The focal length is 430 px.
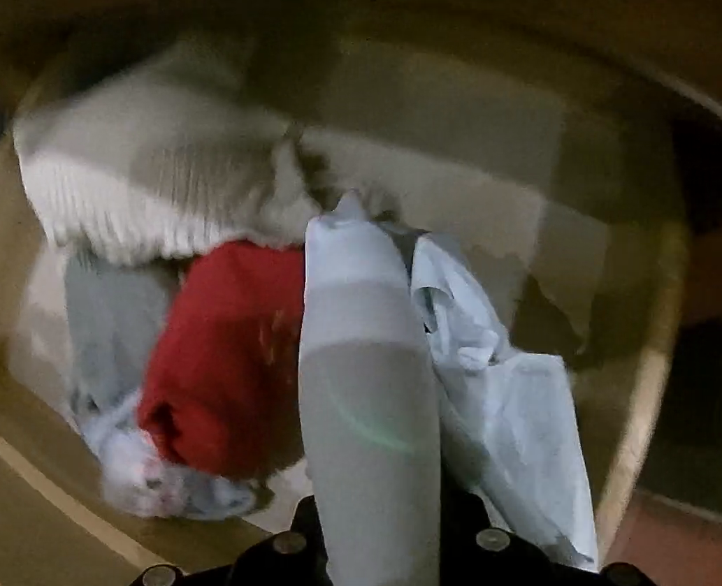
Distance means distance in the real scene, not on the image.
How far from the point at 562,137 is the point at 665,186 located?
0.08m

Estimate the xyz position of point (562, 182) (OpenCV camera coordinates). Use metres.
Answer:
(0.113, -0.066, 0.222)

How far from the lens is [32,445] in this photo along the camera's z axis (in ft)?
0.60

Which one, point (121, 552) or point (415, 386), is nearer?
point (415, 386)

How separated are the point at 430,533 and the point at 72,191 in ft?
0.71

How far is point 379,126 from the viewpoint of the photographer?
0.801 feet

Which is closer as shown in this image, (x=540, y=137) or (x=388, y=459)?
(x=388, y=459)

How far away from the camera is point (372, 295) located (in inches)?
3.55

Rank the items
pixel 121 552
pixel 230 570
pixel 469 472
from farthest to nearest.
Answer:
pixel 121 552 > pixel 469 472 > pixel 230 570

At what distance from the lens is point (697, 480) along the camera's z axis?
228 mm

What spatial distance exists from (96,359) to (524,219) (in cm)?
24.0

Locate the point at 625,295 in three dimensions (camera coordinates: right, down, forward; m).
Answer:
(0.129, -0.002, 0.184)

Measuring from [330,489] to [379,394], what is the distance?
0.065 feet

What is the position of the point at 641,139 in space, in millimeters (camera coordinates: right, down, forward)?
(153, -92, 194)

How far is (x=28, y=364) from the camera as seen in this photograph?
23.7 cm

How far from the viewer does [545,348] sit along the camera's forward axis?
7.92 inches

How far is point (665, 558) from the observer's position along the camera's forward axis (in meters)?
0.37

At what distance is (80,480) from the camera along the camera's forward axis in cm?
17.6

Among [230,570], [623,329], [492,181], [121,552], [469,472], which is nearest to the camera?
[230,570]

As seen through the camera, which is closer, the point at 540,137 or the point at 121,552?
the point at 121,552

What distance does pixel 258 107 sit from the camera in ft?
0.82

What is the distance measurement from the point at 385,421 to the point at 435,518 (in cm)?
2.1

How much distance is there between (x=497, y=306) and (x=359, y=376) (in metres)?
0.15
